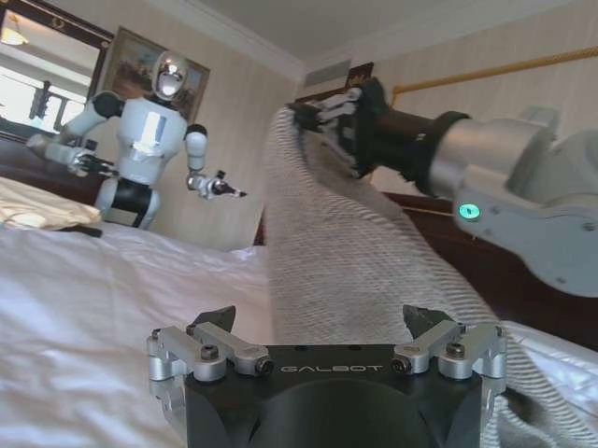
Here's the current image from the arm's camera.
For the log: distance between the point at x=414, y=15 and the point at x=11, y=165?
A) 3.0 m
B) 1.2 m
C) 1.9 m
A
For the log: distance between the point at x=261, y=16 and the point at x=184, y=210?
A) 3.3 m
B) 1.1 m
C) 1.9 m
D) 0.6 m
C
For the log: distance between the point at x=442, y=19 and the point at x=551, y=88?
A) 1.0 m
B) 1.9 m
A
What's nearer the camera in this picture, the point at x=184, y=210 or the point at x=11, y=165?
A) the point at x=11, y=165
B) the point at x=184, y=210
A
